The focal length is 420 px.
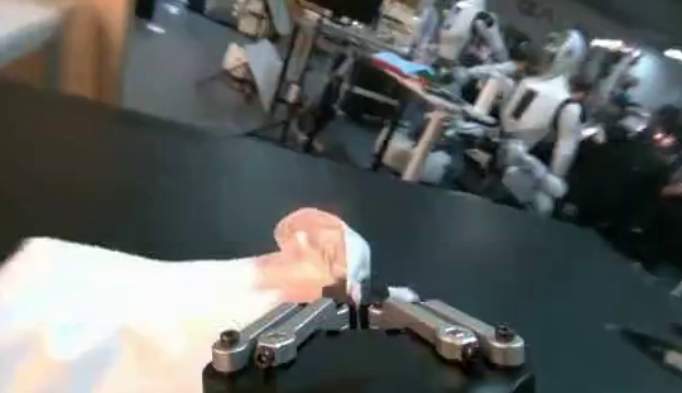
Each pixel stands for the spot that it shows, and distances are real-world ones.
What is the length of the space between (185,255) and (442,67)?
9.740 ft

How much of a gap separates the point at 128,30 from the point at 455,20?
2.62 metres

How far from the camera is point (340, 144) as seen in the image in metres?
3.44

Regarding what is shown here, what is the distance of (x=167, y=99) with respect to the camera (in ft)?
9.67

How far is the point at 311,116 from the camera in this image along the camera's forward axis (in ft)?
8.38

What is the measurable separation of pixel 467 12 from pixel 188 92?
7.077ft

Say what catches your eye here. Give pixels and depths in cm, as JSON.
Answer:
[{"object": "T-shirt", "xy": [123, 326], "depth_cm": 26.6}]

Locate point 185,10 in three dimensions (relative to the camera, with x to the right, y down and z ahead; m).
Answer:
(-2.307, -2.745, 6.062)

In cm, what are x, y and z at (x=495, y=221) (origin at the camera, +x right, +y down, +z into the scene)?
(27.0, 4.4, 73.2)

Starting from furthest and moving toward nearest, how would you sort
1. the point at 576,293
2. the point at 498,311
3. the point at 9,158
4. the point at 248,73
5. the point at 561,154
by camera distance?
the point at 248,73 > the point at 561,154 > the point at 576,293 > the point at 498,311 > the point at 9,158

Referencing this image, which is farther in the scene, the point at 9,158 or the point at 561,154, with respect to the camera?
the point at 561,154

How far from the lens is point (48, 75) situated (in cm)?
99.6

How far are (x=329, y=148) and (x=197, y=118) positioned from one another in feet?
3.29

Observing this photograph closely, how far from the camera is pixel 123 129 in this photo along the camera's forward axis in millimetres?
520

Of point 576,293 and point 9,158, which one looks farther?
point 576,293

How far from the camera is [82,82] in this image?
1.03m

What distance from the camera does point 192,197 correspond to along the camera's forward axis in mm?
449

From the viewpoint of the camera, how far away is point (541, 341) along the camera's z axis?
0.47 metres
